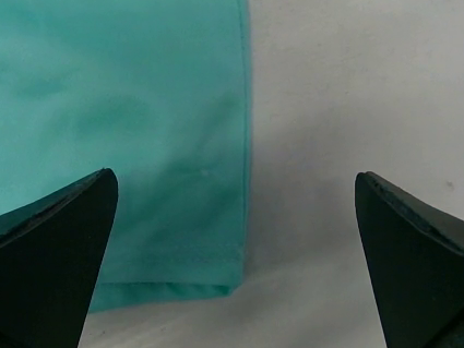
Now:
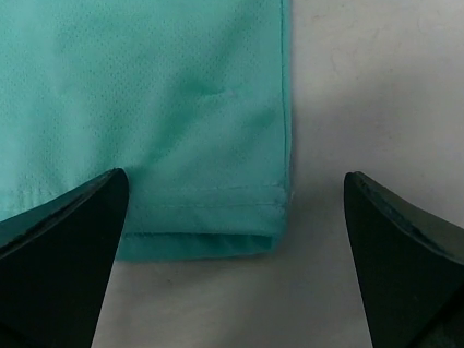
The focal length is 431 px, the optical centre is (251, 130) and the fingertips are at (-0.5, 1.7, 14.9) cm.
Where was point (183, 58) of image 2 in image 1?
[167, 145]
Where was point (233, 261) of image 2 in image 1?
[191, 306]
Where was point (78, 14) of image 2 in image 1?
[85, 113]
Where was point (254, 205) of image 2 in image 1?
[218, 260]
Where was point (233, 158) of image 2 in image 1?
[202, 224]
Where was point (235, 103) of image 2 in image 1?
[206, 181]
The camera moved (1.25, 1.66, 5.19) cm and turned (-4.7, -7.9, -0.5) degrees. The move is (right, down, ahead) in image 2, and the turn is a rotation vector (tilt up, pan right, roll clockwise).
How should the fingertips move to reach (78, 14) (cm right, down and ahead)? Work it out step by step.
Match in image 1: (85, 113)
Lens distortion: small
With the camera's turn undone = (85, 113) rotated by (4.7, 7.9, 0.5) degrees = (150, 78)
Parallax in x = 150 - 78 = 72 px
Pixels from centre = 150 - 251 = -101 px
Depth = (focal length * move right - pixels from centre * move ahead) / parallax = (431 * 1.25 - (-101) * 5.19) / 72 = (538.75 - (-524.19)) / 72 = 1062.94 / 72 = 14.8 cm
Right of the camera = (x - centre x) * depth / focal length = (78 - 251) * 14.8 / 431 = -5.9 cm
Down from the camera = (y - centre y) * depth / focal length = (14 - 130) * 14.8 / 431 = -4.0 cm
From the fingertips = (right, down, depth) - fingertips = (-5.9, -4.0, 14.8) - (-0.5, 1.7, 14.9) = (-5.4, -5.7, -0.1) cm
If I closed now, would that point be between the fingertips? no
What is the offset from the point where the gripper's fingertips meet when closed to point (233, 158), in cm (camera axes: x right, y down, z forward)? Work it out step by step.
Match in image 1: (202, 224)
Lens distortion: small
With the camera's turn undone = (202, 224) rotated by (4.7, 7.9, 0.5) degrees = (261, 187)
Parallax in y = 187 - 158 = 29 px
Pixels from centre = 187 - 130 = 57 px
Depth = (focal length * move down - pixels from centre * move ahead) / parallax = (431 * 1.66 - 57 * 5.19) / 29 = (715.46 - 295.83) / 29 = 419.63 / 29 = 14.5 cm
Right of the camera = (x - centre x) * depth / focal length = (233 - 251) * 14.5 / 431 = -0.6 cm
Down from the camera = (y - centre y) * depth / focal length = (158 - 130) * 14.5 / 431 = 0.9 cm
From the fingertips = (right, down, depth) - fingertips = (-0.6, 0.9, 14.5) - (-0.5, 1.7, 14.9) = (-0.1, -0.8, -0.4) cm
If I closed now, would that point be between the fingertips? yes
